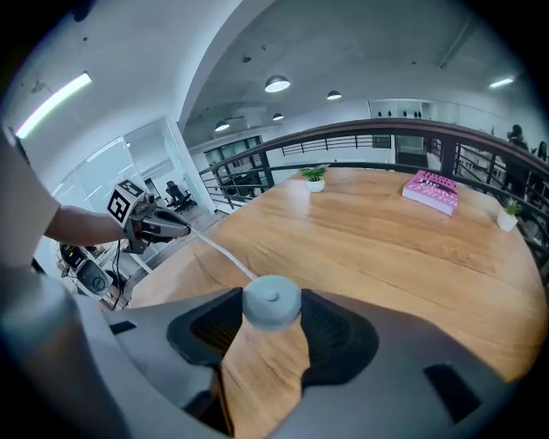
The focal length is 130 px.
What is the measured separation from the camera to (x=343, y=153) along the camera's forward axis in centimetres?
506.4

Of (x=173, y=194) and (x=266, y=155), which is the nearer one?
(x=266, y=155)

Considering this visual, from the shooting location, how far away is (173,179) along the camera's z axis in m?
4.19

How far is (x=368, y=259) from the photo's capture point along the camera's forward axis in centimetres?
18.8

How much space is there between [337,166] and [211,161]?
6242 mm

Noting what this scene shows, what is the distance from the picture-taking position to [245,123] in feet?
13.79

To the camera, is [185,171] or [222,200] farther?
[222,200]

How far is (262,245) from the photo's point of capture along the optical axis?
0.29m

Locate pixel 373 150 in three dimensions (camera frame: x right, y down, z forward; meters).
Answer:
(4.123, -3.097, 4.149)

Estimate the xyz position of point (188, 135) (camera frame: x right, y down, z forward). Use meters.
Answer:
(-3.181, -3.345, 3.710)

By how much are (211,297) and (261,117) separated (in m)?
6.45

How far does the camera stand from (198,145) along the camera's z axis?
13.371 feet

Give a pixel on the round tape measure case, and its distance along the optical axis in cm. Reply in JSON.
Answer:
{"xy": [273, 299], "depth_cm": 9.2}

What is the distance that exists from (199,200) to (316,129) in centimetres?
299.7

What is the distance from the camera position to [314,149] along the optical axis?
5.80 metres

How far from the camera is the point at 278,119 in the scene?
524.1 cm

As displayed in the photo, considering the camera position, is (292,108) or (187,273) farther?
(292,108)

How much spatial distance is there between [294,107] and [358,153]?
353.7cm
